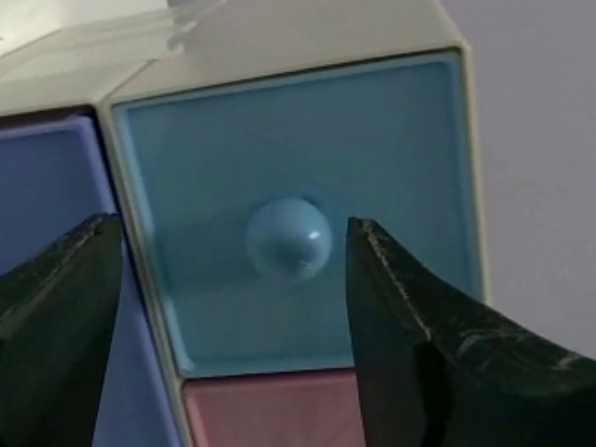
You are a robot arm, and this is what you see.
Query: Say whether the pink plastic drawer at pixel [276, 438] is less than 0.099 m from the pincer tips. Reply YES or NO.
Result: YES.
